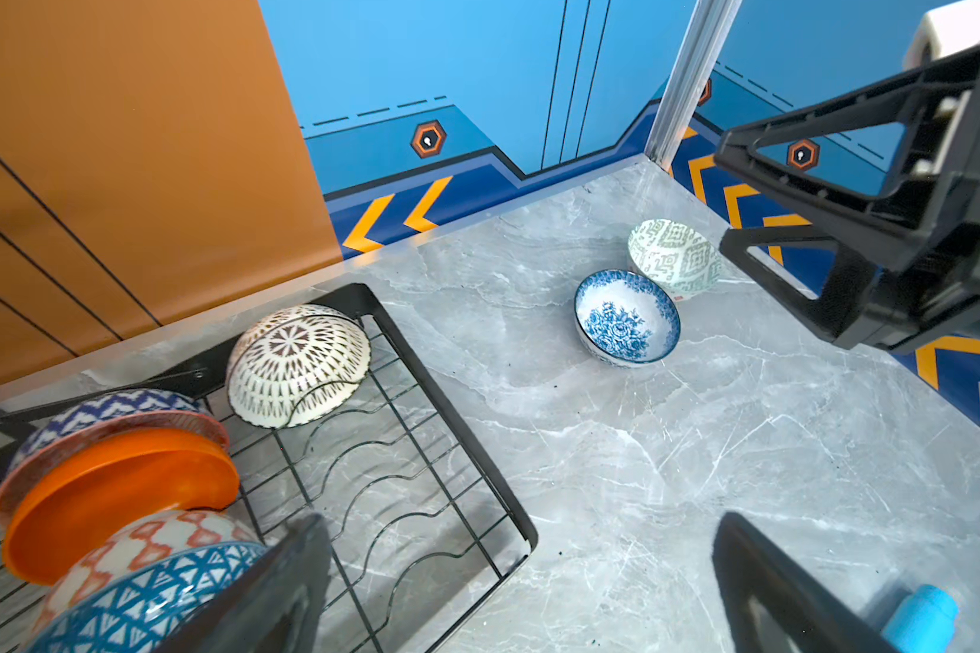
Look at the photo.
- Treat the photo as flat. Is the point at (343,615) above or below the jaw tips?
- In the photo, the point at (343,615) is below the jaw tips.
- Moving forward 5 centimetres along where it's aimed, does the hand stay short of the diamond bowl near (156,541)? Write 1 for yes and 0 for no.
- 1
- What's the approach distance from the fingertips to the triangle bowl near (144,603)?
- The triangle bowl near (144,603): 5.8 centimetres.
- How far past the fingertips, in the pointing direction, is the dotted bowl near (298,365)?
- Something like 25.9 centimetres.
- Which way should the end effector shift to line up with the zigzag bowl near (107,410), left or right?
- It's left for the zigzag bowl near (107,410).
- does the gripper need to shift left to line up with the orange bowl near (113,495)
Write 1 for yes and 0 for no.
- 1
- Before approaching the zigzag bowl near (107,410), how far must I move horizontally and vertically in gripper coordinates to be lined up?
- It's 26.7 centimetres left and 8.1 centimetres down.
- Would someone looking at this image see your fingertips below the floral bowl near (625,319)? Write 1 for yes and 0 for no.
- 1.
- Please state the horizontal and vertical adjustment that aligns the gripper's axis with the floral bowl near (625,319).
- Move 12.7 centimetres right and 13.7 centimetres down.
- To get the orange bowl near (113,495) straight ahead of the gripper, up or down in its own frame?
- You'd move down.
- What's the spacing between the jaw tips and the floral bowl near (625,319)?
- I'd put it at 40.9 centimetres.
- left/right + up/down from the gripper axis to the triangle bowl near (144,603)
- It's 19.1 centimetres left and 12.6 centimetres down.
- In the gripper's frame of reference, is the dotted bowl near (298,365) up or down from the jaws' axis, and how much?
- It's 12.6 centimetres down in the gripper's frame.
